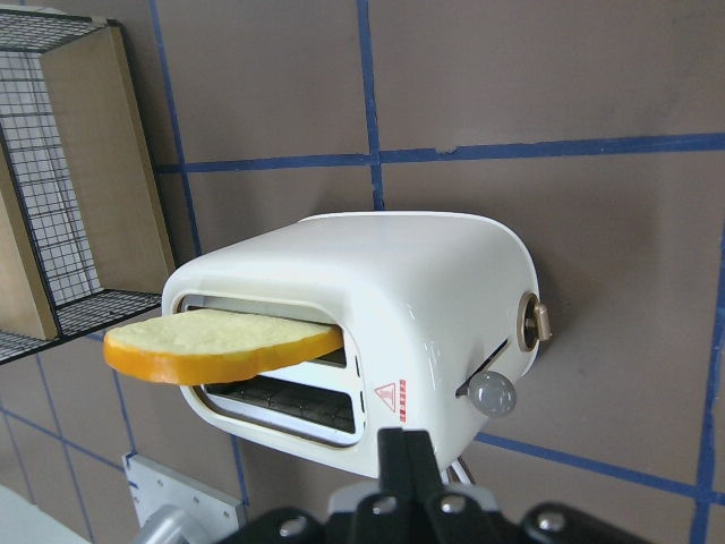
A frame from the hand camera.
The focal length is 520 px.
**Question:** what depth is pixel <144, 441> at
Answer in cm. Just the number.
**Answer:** 78.7

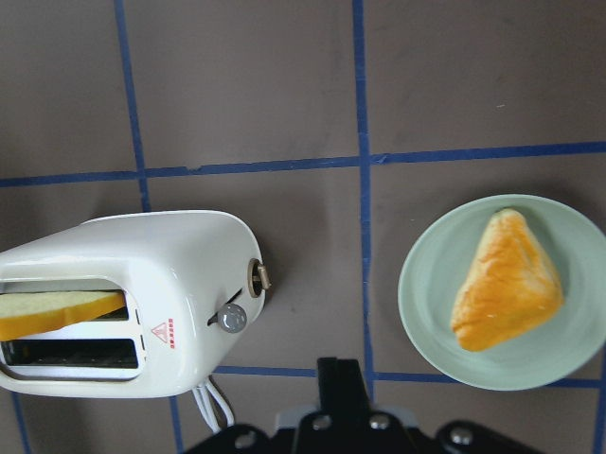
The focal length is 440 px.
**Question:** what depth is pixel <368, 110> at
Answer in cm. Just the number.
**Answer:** 42.2

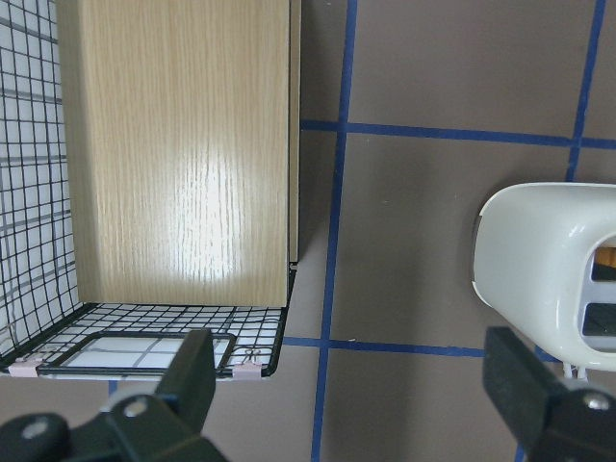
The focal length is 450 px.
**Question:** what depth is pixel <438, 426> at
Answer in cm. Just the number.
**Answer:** 50.0

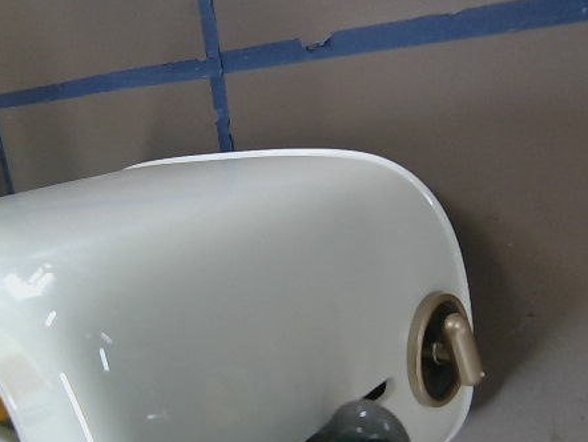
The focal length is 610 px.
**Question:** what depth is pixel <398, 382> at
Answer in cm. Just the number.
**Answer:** 19.3

